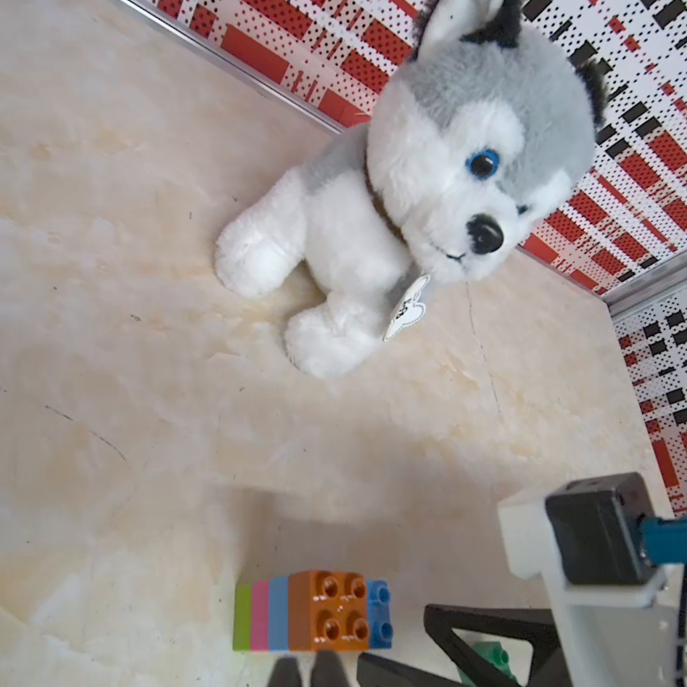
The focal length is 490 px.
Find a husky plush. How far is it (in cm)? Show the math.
Position in the image: (429, 187)
Edges: (363, 124), (506, 255)
Apparent size = sqrt((506 - 363)^2 + (255 - 124)^2) = 194 px
Physical size ≈ 10.0 cm
Depth = focal length * physical size / apparent size = 490 * 10.0 / 194 = 25.3 cm
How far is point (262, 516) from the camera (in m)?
0.30
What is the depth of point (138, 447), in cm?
27.2
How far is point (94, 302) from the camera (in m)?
0.29
